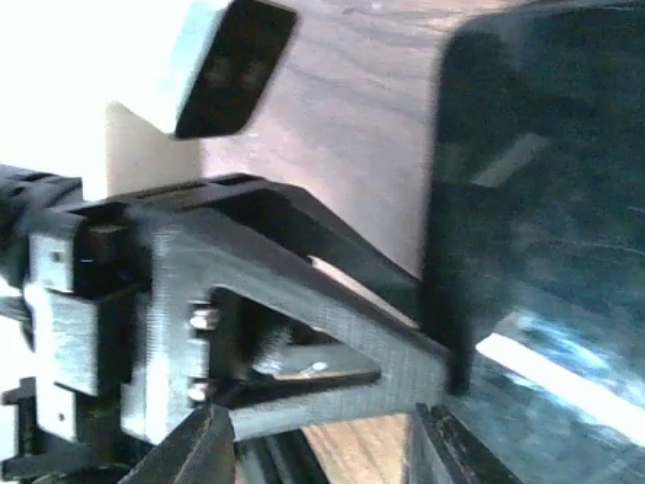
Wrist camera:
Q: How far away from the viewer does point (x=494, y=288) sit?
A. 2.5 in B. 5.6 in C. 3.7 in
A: B. 5.6 in
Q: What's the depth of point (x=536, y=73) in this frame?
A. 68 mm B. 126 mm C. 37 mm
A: B. 126 mm
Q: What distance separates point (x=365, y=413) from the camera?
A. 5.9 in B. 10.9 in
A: A. 5.9 in
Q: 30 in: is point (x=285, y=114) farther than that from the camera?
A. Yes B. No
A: B. No
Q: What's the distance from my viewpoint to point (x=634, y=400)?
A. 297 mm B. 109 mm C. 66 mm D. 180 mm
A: B. 109 mm
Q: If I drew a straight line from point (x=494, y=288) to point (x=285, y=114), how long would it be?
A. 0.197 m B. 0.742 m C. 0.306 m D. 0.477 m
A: A. 0.197 m
